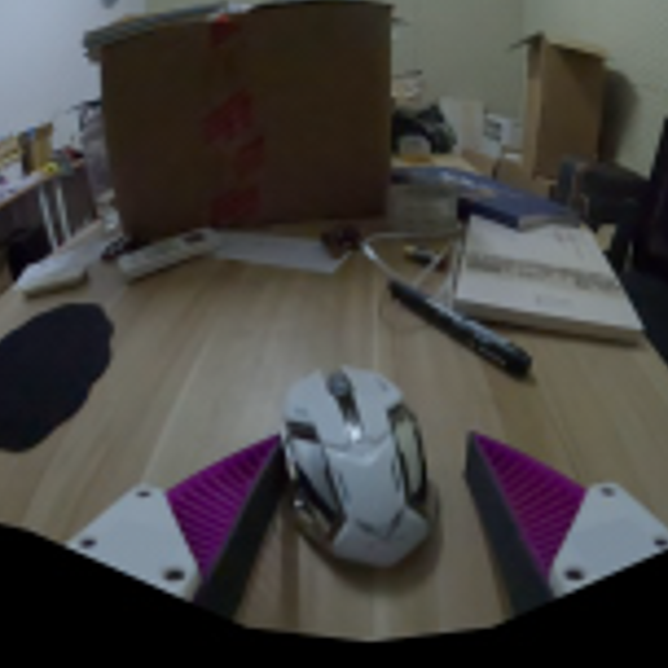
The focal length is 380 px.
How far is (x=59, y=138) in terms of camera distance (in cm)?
216.8

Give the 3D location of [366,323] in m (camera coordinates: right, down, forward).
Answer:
(0.027, -0.009, 0.317)

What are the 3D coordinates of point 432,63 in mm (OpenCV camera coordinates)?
(864, -2461, 2800)

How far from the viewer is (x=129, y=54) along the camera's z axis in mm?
362

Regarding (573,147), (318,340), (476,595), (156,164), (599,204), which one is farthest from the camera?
(573,147)

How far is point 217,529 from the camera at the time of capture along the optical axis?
94 mm

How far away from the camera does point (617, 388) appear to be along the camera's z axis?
22.0 centimetres

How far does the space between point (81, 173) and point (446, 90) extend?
10.739ft

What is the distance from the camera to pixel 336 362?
0.913 feet

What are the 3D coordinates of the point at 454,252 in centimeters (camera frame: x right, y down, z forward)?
(13.1, -8.8, 39.8)

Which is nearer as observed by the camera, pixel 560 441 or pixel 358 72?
pixel 560 441

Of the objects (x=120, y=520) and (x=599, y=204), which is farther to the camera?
(x=599, y=204)

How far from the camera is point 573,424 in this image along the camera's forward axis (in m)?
0.205

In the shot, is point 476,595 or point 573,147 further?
point 573,147

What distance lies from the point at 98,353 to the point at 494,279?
0.364 metres

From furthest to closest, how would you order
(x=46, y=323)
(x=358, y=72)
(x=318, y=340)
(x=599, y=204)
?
(x=599, y=204), (x=358, y=72), (x=46, y=323), (x=318, y=340)

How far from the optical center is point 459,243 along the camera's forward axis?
1.386 ft

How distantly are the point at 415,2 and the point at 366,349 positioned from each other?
3770 mm

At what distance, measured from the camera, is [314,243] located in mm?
457

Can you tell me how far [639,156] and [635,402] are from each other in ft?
6.135

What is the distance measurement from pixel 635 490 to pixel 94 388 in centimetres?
37.8

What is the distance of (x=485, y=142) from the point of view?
2878 millimetres

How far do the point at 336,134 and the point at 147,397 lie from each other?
1.281ft
